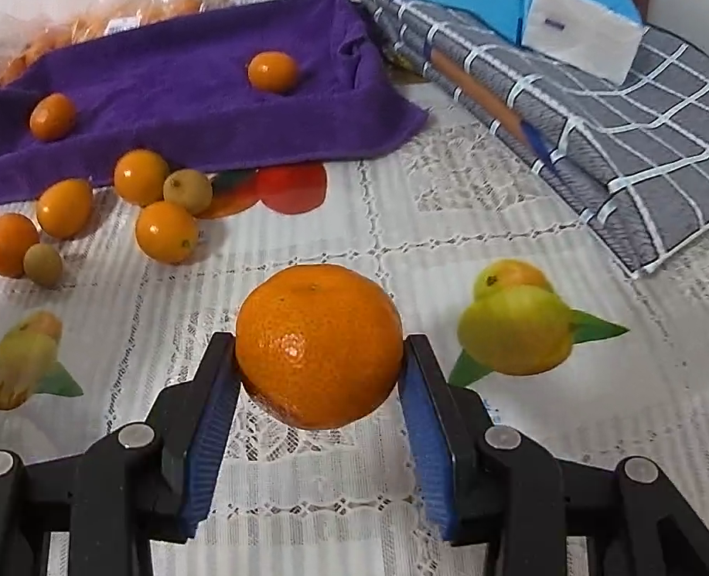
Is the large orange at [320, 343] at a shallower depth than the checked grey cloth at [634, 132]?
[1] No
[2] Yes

[2] Yes

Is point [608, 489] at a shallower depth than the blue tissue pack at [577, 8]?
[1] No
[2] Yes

[2] Yes

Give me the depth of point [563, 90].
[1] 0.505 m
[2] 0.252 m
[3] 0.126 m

[2] 0.252 m

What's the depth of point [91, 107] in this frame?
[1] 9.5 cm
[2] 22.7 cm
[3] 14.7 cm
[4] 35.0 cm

[4] 35.0 cm

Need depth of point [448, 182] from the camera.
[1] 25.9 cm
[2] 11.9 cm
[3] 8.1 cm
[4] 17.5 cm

[1] 25.9 cm

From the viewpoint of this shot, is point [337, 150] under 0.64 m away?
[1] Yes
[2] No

[1] Yes

